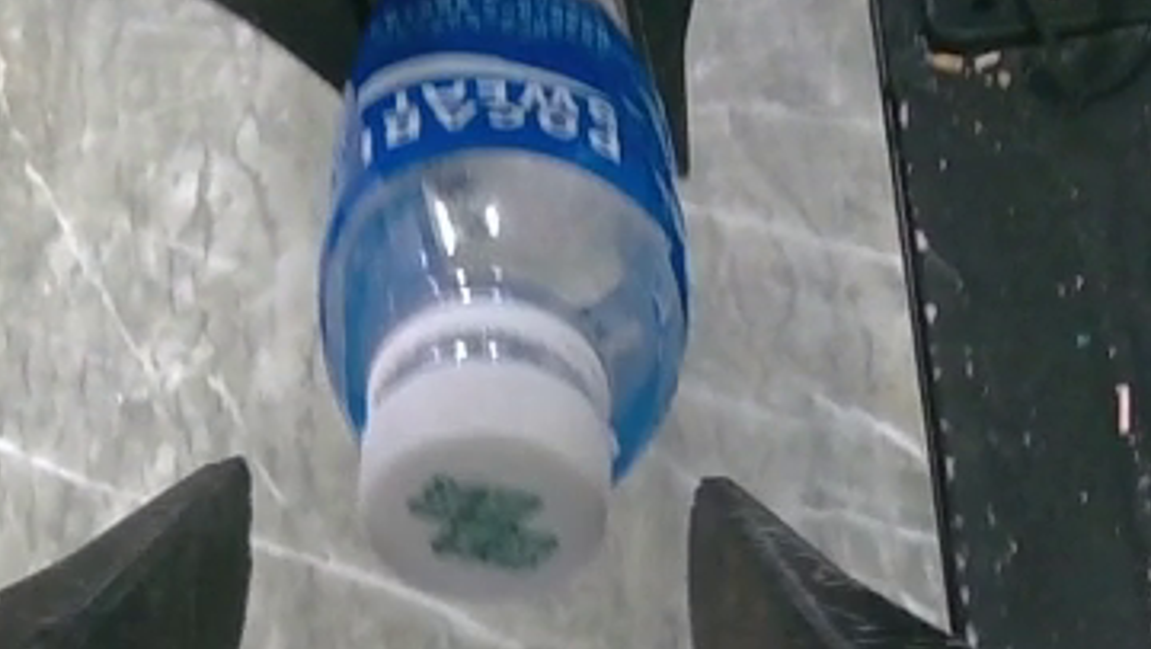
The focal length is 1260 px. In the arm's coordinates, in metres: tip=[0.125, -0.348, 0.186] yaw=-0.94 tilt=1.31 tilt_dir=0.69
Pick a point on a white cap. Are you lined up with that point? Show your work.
White cap: at (484, 452)
Spot straight below the gripper: (470, 505)
Gap right in the picture ≈ 0.005 m
Gap up in the picture ≈ 0.001 m
Picture right, in the arm's axes = (cos(yaw), sin(yaw)) = (cos(-0.94), sin(-0.94)) = (0.590, -0.808)
Picture up, in the arm's axes = (-sin(yaw), cos(yaw)) = (0.808, 0.590)
Move = gap right × picture right + gap up × picture up = 0.005 × (0.590, -0.808) + 0.001 × (0.808, 0.590) = (0.004, -0.003) m
New position = tip + move = (0.125, -0.348) + (0.004, -0.003) = (0.129, -0.351) m
Distance to move = √(0.004² + (-0.003)²) = 0.005 m
Lined up (within 0.02 m)? 0.005 < 0.02, so yes
